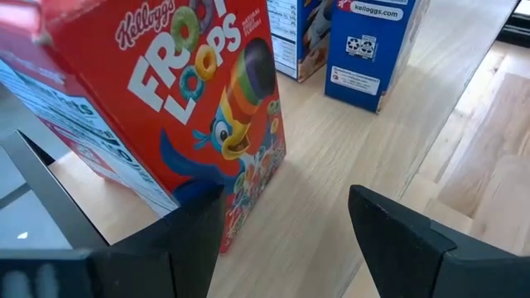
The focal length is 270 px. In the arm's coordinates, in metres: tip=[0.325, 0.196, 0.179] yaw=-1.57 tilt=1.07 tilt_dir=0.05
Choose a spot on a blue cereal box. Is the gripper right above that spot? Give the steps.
Blue cereal box: pixel (301, 16)
Where the gripper would land: (293, 237)
Error right in the image ≈ 0.015 m
Error up in the image ≈ 0.120 m
Image right, in the arm's axes = (cos(yaw), sin(yaw)) = (cos(-1.57), sin(-1.57)) = (0.001, -1.000)
Image up, in the arm's axes = (-sin(yaw), cos(yaw)) = (1.000, 0.001)
Move = error right × image right + error up × image up = 0.015 × (0.001, -1.000) + 0.120 × (1.000, 0.001) = (0.120, -0.015) m
Target = tip + move = (0.325, 0.196) + (0.120, -0.015) = (0.445, 0.181) m
Distance to move = √(0.120² + (-0.015)²) = 0.121 m
Lined up (within 0.02 m)? 0.121 ≥ 0.02, so no
